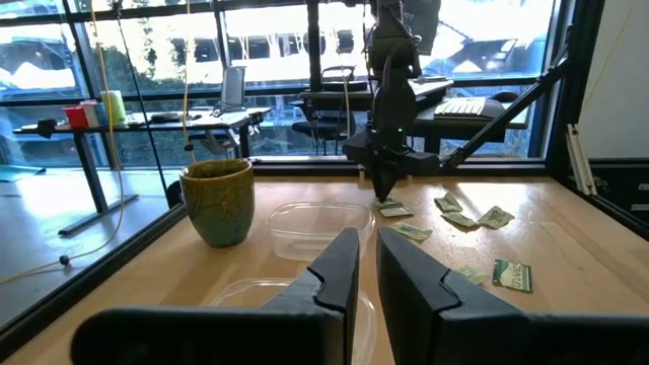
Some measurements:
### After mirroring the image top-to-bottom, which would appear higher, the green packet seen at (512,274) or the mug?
the green packet

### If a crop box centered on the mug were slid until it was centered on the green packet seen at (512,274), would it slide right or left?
right

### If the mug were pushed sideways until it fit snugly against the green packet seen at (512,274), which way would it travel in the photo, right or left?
right

